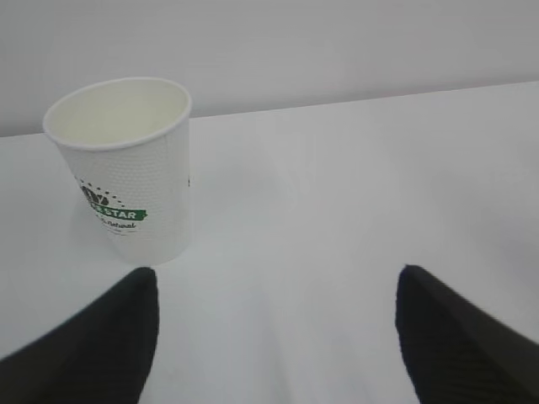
For the paper cup at (130, 168), the width is 2.9 in.
End to end, the paper cup at (130, 168) spans about 4.6 in.
